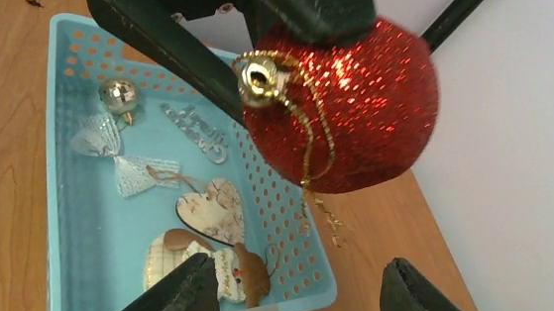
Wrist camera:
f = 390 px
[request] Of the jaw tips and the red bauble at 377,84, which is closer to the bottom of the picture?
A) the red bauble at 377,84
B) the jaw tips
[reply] B
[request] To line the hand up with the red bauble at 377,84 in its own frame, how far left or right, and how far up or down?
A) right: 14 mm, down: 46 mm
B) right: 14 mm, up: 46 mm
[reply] B
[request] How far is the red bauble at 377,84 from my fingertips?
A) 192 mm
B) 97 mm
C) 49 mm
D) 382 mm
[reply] C
